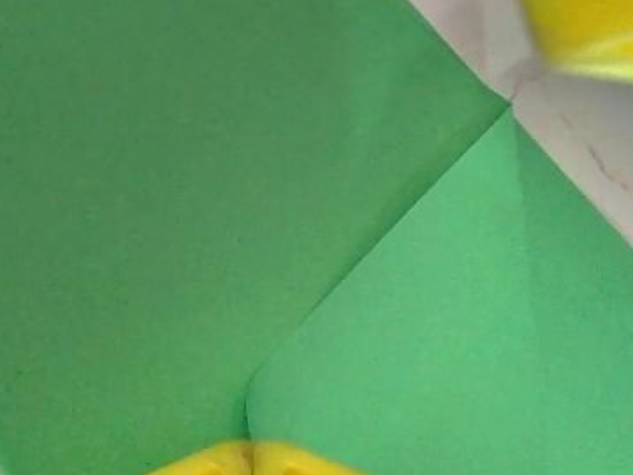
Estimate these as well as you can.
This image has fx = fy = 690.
From where this photo was taken, how far away is the point at (271, 366)? No need to be exact. Tell me briefly.
From the lens, the point at (271, 366) is about 10cm away.
Less than 14cm from the camera: is that where the point at (292, 190) is?
yes
How much farther from the viewer is the point at (625, 299) than the point at (201, 185)? No need to be exact. Tell me briefly.
The difference in camera distance, the point at (625, 299) minus the point at (201, 185), is 2cm.
depth from camera for the point at (424, 277)
No need to be exact. Tell me briefly.
From where the picture was taken, the point at (424, 277) is about 11cm away.
Please tell me the depth of the point at (440, 25) as seen from the camera. No need to be exact. Tell me briefly.
Along the camera's viewing axis, the point at (440, 25) is 13cm out.
From where this photo was taken, how far away is the point at (510, 375)? No need to be exact. Tell me briefly.
The point at (510, 375) appears at a camera distance of 12cm.
How much is the distance from the point at (440, 25) to the point at (292, 190)? No need to be exact. Tell me briefly.
The point at (292, 190) lies at a distance from the point at (440, 25) of about 4cm.
